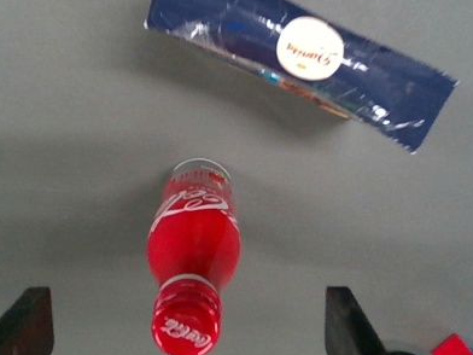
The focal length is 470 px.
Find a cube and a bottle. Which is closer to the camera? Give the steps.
Cube: at (457, 353), depth ≈ 37.2 cm
Bottle: at (193, 257), depth ≈ 22.3 cm
Compare the depths: 22.3 < 37.2
Closer: bottle
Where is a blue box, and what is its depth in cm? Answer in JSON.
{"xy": [301, 47], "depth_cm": 22.2}
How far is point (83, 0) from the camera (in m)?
0.334
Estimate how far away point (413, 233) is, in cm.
37.0
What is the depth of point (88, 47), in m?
0.341
